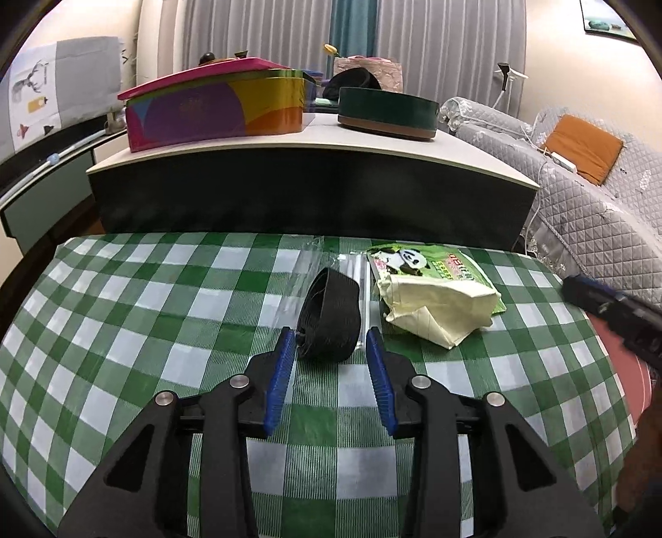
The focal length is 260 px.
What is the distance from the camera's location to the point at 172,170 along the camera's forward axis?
217 mm

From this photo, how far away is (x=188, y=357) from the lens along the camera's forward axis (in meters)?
0.15

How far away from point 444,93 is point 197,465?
7.686ft

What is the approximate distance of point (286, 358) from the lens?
0.322ft

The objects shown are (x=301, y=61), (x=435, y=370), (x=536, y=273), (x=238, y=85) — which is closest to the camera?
(x=435, y=370)

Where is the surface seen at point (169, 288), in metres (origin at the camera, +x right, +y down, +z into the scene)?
(-0.145, 0.017, 0.195)

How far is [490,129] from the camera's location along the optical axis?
123.5cm

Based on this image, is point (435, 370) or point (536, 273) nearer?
point (435, 370)

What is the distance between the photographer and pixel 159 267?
0.21 metres

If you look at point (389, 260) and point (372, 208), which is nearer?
point (389, 260)

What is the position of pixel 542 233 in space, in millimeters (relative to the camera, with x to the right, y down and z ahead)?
(755, -129, 671)

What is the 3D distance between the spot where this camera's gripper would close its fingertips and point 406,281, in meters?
0.06

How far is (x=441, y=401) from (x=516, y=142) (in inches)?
57.88

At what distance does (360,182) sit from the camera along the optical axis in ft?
0.76

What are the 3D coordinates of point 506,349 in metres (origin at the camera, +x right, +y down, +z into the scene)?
(0.144, 0.065, 0.166)

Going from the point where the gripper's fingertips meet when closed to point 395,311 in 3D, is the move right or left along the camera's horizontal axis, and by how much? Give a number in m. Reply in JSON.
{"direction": "right", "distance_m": 0.044}

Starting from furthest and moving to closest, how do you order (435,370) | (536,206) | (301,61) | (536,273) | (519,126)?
(301,61) > (519,126) > (536,206) > (536,273) > (435,370)

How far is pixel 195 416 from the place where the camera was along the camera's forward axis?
2.47 inches

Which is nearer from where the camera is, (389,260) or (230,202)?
(389,260)

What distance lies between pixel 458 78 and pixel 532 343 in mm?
2248

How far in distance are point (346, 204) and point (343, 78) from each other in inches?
20.27

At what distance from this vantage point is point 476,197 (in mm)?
235

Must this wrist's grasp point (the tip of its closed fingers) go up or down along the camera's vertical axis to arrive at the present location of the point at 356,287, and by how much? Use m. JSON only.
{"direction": "up", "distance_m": 0.023}

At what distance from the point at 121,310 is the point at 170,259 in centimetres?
7.6

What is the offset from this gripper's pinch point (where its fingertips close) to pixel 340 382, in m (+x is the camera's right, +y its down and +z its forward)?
(0.006, 0.035, 0.017)

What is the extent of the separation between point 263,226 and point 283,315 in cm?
11.6

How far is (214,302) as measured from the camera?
0.19 m
